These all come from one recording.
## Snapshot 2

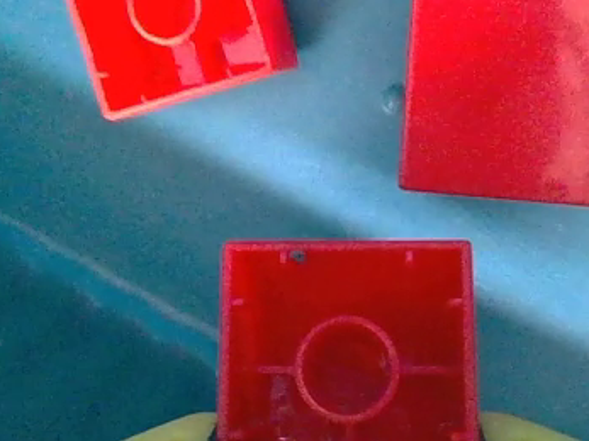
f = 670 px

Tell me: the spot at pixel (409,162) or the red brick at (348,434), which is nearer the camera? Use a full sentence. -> Comparing the spot at pixel (409,162) and the red brick at (348,434), the smaller distance from the camera belongs to the red brick at (348,434).
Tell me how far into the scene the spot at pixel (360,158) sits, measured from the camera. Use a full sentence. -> The scene depth at the spot at pixel (360,158) is 13.4 centimetres.
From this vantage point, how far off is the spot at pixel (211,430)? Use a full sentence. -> The camera sees the spot at pixel (211,430) at a depth of 8.5 centimetres.
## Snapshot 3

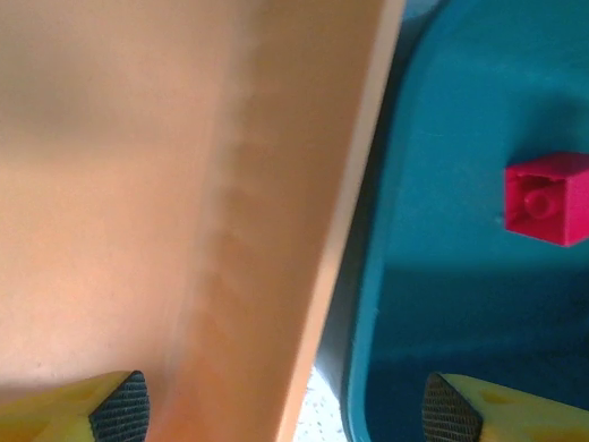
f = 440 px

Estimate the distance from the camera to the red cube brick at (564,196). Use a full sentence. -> The red cube brick at (564,196) appears at a camera distance of 18.9 centimetres.
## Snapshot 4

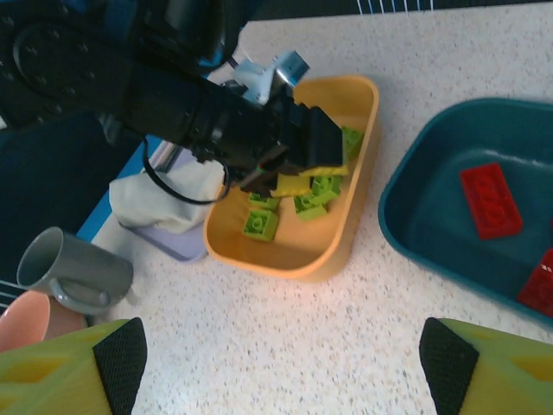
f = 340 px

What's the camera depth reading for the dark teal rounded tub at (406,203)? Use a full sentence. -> In this image, the depth of the dark teal rounded tub at (406,203) is roughly 32.7 centimetres.
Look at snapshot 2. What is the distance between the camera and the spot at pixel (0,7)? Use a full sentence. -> The range from the camera to the spot at pixel (0,7) is 14.2 centimetres.
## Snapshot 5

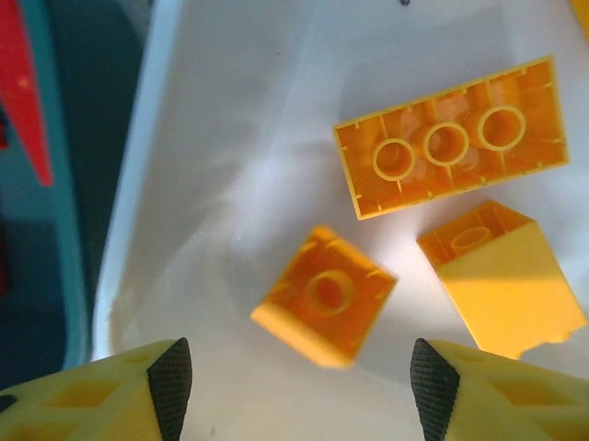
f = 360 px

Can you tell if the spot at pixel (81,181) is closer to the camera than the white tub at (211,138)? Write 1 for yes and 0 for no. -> 1
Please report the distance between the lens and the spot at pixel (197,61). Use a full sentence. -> The camera is separated from the spot at pixel (197,61) by 13.3 centimetres.
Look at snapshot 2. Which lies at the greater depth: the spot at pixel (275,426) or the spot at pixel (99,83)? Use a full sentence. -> Looking at the spot at pixel (275,426) and the spot at pixel (99,83), the one further back is the spot at pixel (99,83).
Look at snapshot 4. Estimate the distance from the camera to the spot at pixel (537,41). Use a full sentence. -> The distance between the camera and the spot at pixel (537,41) comes out to 37.1 centimetres.
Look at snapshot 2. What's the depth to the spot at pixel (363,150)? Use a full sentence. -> The distance between the lens and the spot at pixel (363,150) is 13.3 centimetres.
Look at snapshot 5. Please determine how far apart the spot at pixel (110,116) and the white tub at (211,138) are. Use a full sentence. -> Measured in 3D, the distance from the spot at pixel (110,116) to the white tub at (211,138) is 4.0 centimetres.
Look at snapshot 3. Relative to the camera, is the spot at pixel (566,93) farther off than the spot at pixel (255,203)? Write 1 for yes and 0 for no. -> 1
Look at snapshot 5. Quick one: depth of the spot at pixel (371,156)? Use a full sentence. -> From the look of it, the spot at pixel (371,156) is 11.5 centimetres from the camera.
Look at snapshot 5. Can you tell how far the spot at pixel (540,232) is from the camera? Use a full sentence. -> The image puts the spot at pixel (540,232) at a depth of 10.4 centimetres.
